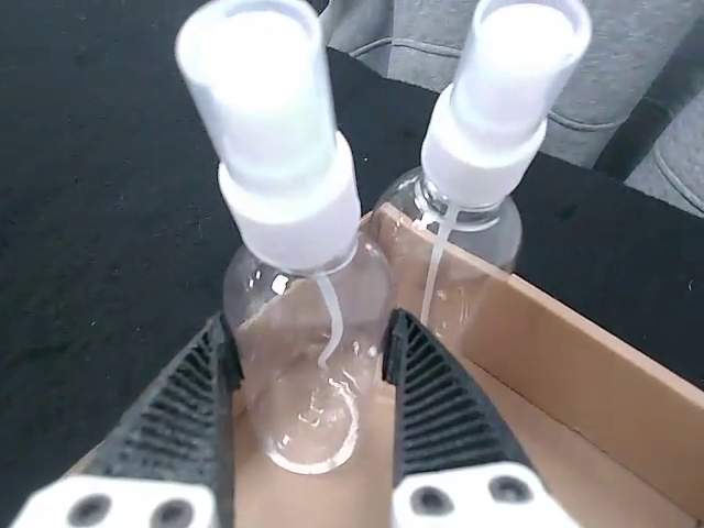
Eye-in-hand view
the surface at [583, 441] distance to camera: 18.2 centimetres
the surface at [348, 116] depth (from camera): 28.8 centimetres
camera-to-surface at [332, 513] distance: 16.5 centimetres
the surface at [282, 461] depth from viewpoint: 16.5 centimetres
